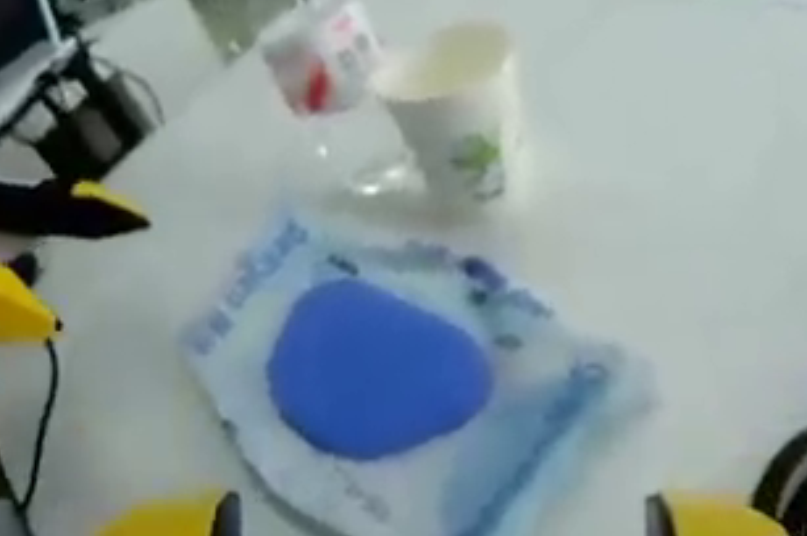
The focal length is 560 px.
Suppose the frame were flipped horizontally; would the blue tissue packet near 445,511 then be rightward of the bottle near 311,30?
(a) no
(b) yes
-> (a) no
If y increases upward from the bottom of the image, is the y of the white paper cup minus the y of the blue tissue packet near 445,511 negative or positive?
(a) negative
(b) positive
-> (b) positive
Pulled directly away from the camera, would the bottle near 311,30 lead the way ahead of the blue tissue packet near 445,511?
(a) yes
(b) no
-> (a) yes
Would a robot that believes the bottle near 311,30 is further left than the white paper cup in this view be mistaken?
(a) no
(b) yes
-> (a) no
